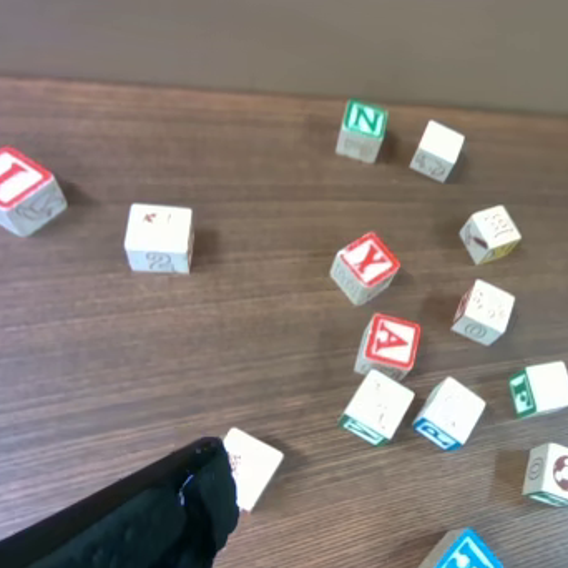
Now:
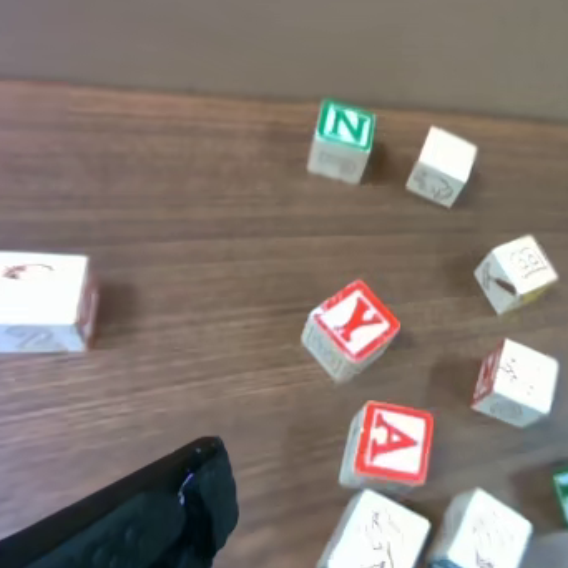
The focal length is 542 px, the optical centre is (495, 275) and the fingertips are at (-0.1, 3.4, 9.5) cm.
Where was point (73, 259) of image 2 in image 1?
[183, 211]
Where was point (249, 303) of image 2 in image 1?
[294, 247]
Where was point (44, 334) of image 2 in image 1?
[165, 259]
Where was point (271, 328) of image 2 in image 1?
[309, 265]
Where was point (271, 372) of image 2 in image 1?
[309, 295]
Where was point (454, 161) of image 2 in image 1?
[446, 148]
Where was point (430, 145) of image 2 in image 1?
[428, 134]
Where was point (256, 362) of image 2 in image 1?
[299, 287]
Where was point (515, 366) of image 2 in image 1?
[482, 298]
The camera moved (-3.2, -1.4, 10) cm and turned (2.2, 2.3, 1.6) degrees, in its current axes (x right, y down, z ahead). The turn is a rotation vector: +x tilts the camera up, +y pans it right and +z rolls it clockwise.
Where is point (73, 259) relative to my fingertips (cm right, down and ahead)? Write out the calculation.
Same point in image 1: (183, 211)
Lens distortion: small
Without the rotation = (183, 211) rotated by (-2.2, -2.3, -1.6) degrees = (153, 240)
Parallax in x = 153 - 73 = 80 px
Pixels from centre = 153 - 495 = -342 px
Depth = (focal length * move right - pixels from centre * move ahead) / parallax = (542 * (-3.2) - (-342) * 10) / 80 = (-1734.4 - (-3420)) / 80 = 1685.6 / 80 = 21.1 cm
Right of the camera ~ -16.7 cm
Down from the camera ~ -0.6 cm
Offset = (right, down, depth) - fingertips = (-16.7, -0.6, 21.1) - (-0.1, 3.4, 9.5) = (-16.6, -4.0, 11.6) cm
Between the fingers? no
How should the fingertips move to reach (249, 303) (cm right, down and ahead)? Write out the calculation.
Same point in image 1: (294, 247)
Lens distortion: small
Without the rotation = (294, 247) rotated by (-2.2, -2.3, -1.6) degrees = (269, 274)
Parallax in y = 274 - 303 = -29 px
Pixels from centre = 274 - 275 = -1 px
Depth = (focal length * move down - pixels from centre * move ahead) / parallax = (542 * (-1.4) - (-1) * 10) / (-29) = (-758.8 - (-10)) / (-29) = -748.8 / (-29) = 25.8 cm
Right of the camera = (x - centre x) * depth / focal length = (249 - 495) * 25.8 / 542 = -11.7 cm
Down from the camera = (y - centre y) * depth / focal length = (303 - 275) * 25.8 / 542 = 1.3 cm
Offset = (right, down, depth) - fingertips = (-11.7, 1.3, 25.8) - (-0.1, 3.4, 9.5) = (-11.6, -2.1, 16.3) cm
Between the fingers? no
